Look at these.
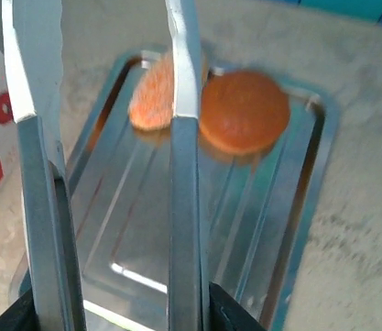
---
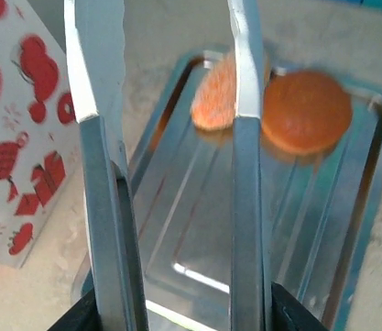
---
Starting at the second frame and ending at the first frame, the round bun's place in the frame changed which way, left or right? Left
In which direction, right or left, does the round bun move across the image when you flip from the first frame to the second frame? Right
